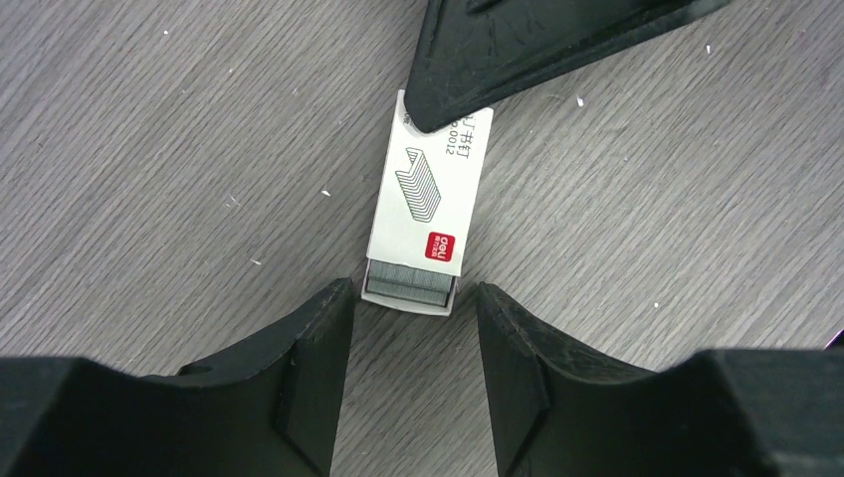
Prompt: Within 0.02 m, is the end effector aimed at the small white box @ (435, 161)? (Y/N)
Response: N.

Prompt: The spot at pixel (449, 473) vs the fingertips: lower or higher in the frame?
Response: Lower.

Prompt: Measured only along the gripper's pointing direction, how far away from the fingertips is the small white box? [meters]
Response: 0.025

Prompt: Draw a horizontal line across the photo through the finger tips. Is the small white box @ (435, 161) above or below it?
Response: Above.

